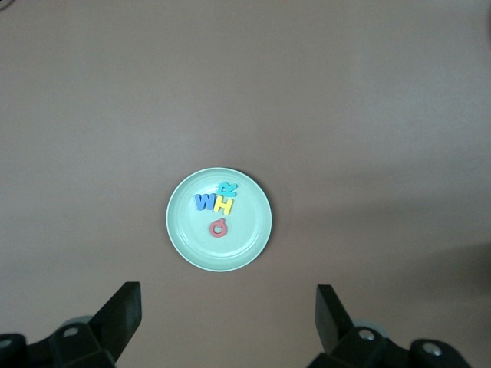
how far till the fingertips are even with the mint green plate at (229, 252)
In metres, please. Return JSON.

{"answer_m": 0.416}

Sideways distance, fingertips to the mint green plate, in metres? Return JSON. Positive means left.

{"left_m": 0.028}

